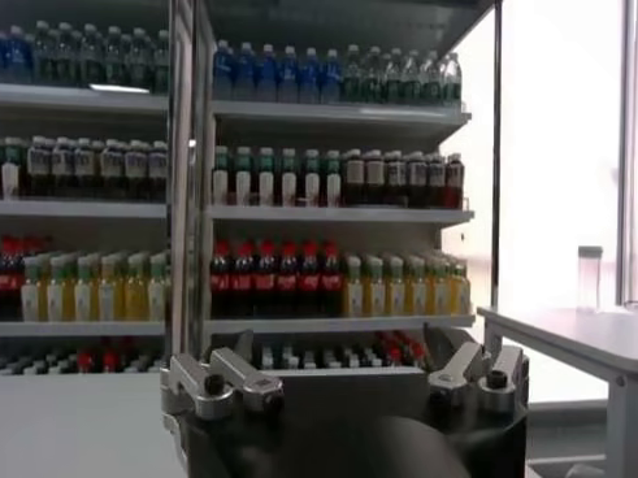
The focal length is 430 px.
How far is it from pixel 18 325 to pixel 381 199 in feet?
3.787

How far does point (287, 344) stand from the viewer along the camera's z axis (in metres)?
1.532

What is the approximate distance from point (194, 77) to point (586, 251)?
4.052 feet

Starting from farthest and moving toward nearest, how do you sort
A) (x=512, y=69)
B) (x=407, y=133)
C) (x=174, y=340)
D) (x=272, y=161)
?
(x=512, y=69) → (x=407, y=133) → (x=272, y=161) → (x=174, y=340)

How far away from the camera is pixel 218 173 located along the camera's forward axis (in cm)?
136.0

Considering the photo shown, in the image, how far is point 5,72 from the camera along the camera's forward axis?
52.57 inches

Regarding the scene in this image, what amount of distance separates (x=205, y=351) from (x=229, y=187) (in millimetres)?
518

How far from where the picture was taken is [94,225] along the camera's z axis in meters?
1.606

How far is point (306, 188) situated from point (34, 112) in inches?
36.04

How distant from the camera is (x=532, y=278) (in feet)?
6.666

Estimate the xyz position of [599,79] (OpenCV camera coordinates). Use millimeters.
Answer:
(1379, -781, 2067)

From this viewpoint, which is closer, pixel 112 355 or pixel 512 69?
pixel 112 355

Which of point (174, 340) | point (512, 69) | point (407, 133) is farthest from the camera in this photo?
point (512, 69)

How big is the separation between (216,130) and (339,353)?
0.887m

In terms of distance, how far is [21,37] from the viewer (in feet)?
4.377

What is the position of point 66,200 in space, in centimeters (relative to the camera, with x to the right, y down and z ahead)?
(-77.3, -11.7, 133.8)

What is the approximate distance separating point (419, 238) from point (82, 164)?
4.051ft

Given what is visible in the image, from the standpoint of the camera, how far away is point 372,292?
138.0 centimetres

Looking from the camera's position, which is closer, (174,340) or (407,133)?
(174,340)

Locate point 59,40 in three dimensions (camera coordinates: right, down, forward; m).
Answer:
(-0.798, -0.609, 1.344)

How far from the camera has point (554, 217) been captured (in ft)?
6.703

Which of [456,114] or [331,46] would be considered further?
[331,46]

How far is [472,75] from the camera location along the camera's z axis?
190.4 centimetres
